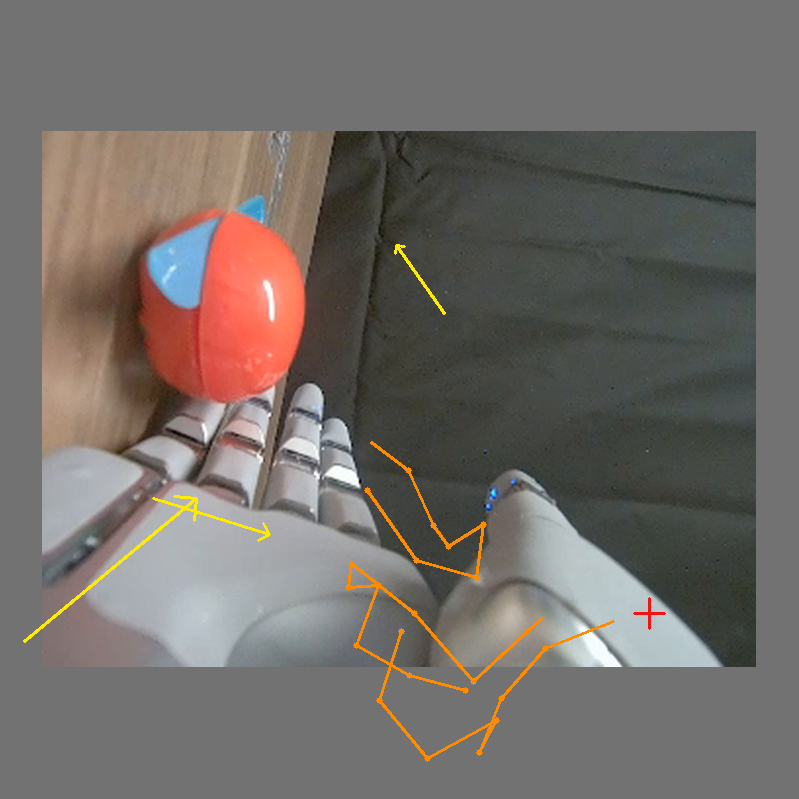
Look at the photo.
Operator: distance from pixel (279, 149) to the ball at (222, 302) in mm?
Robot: ~209 millimetres
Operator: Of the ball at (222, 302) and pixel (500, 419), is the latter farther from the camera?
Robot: yes
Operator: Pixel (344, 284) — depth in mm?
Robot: ~552 millimetres
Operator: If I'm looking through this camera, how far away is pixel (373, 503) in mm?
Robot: ~559 millimetres
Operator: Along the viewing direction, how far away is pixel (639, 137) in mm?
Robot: ~623 millimetres
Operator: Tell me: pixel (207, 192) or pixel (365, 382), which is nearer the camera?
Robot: pixel (207, 192)
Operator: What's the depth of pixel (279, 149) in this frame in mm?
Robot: ~273 millimetres
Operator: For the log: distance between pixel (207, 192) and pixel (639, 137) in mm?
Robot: ~638 millimetres
